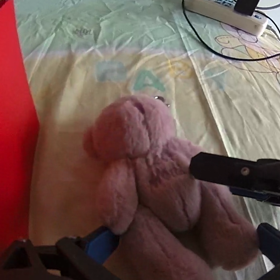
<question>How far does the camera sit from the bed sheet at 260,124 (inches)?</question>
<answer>roughly 9.2 in</answer>
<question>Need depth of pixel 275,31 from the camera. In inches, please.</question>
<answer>roughly 15.2 in</answer>
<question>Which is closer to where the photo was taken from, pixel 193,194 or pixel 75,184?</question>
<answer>pixel 193,194</answer>
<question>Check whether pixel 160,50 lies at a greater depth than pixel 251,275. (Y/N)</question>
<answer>Y</answer>
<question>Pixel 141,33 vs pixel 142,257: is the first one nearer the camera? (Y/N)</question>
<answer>N</answer>
